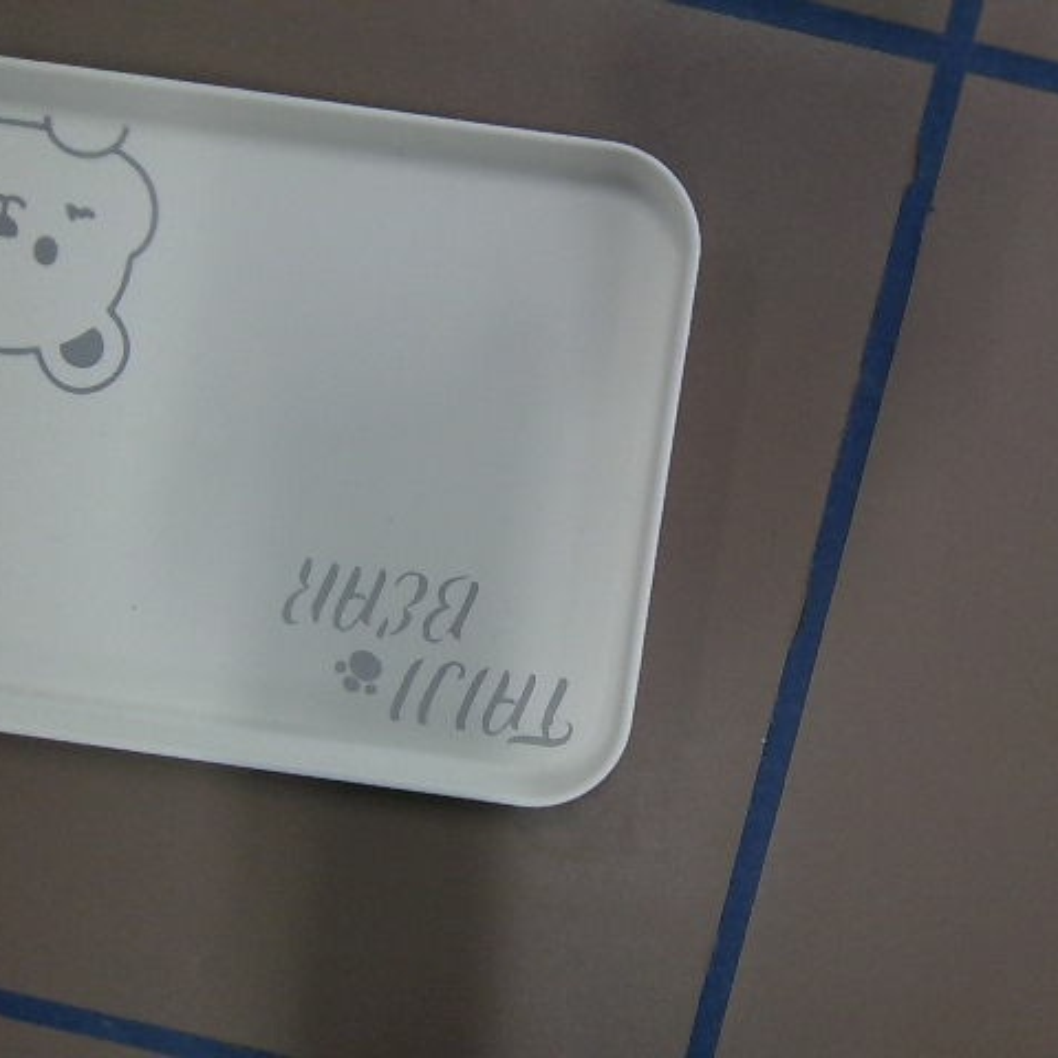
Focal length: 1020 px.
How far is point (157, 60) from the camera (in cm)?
34.1
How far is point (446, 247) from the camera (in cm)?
34.5
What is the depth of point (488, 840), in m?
0.360
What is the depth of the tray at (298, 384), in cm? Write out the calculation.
Real size ≈ 22.6 cm
Opposite edges: (221, 760), (313, 101)
Size in pixels = √((313 − 221)² + (760 − 101)²) = 665 px
Distance = focal length × real size ÷ size in pixels = 1020 × 22.6 ÷ 665 = 34.7 cm
